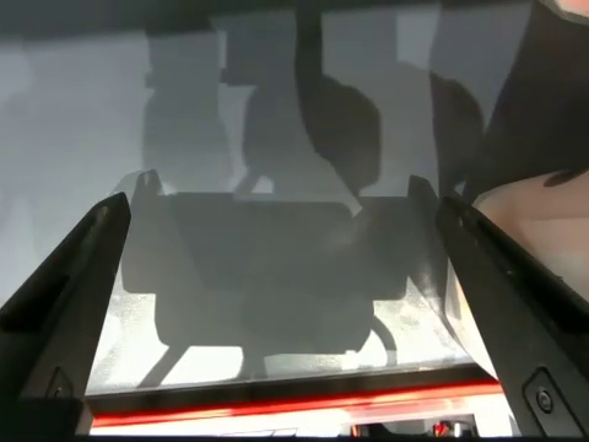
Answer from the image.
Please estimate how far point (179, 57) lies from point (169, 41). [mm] 6 mm
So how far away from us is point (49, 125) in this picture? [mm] 142 mm
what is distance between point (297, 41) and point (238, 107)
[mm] 33 mm
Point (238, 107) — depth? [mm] 151 mm
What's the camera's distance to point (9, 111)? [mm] 139 mm
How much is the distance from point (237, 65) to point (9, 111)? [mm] 86 mm
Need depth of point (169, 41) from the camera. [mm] 144 mm
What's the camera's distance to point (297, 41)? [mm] 151 mm
